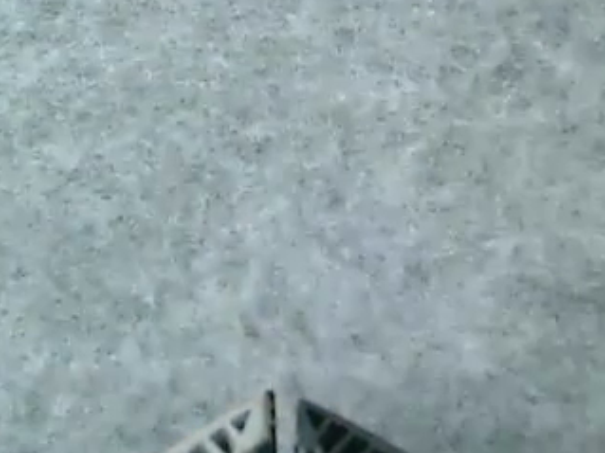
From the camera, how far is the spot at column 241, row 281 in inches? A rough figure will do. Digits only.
8
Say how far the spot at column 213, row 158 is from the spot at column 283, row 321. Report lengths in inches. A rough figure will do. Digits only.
2
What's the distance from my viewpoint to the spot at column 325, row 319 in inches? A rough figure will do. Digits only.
8
